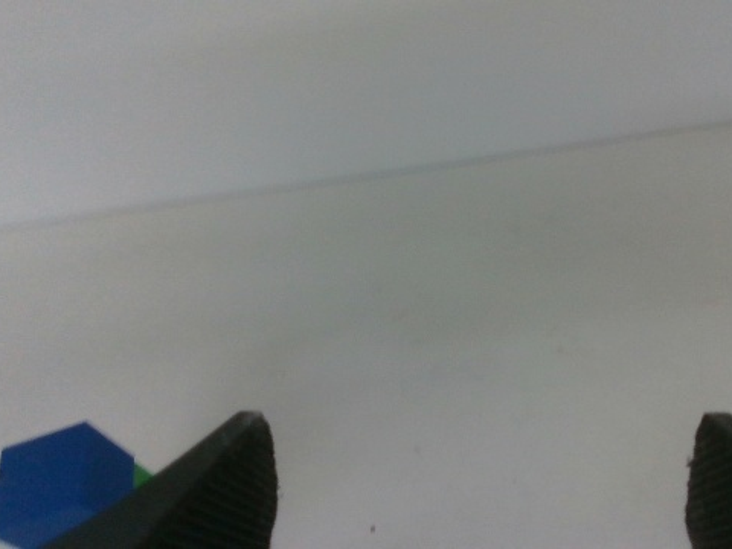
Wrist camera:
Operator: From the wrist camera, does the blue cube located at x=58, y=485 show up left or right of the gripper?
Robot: left
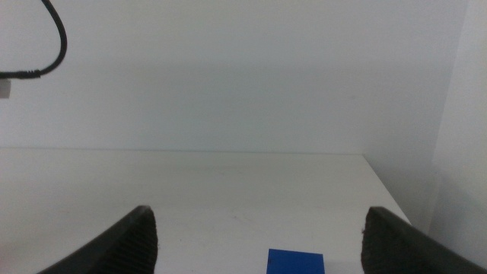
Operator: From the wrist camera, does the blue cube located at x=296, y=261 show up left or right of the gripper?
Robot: right
